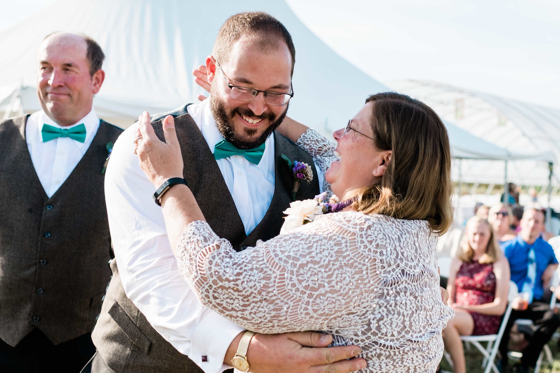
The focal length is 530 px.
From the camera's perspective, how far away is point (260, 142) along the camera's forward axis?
6.29 ft

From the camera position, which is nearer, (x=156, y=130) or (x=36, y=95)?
(x=156, y=130)

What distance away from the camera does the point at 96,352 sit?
1897mm

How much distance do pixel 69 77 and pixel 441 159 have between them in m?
1.93

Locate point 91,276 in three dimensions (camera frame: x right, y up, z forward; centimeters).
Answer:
(-84, -40, 244)

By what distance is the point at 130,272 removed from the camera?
5.18 feet

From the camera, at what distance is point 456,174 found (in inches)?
750

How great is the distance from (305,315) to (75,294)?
1.45 metres

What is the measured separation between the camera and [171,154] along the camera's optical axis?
60.9 inches

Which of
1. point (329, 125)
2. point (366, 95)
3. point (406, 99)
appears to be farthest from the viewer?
point (366, 95)

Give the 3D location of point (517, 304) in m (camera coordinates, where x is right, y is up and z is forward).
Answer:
(2.45, -1.22, 5.39)

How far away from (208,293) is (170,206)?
27 centimetres

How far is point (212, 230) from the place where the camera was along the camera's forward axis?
5.32 ft

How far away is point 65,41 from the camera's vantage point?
8.86 ft

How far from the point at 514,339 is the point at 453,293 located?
1.05 m

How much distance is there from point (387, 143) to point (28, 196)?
5.43 feet

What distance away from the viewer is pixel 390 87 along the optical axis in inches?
837

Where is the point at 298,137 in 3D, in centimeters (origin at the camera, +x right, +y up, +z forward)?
(8, 22, 233)

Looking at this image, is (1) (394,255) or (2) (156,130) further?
(2) (156,130)

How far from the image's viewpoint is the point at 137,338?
1697mm

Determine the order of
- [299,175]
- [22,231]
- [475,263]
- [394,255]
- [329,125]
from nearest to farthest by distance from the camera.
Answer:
[394,255]
[299,175]
[22,231]
[475,263]
[329,125]

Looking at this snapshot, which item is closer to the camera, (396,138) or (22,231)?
(396,138)

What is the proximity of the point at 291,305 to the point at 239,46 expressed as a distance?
36.0 inches
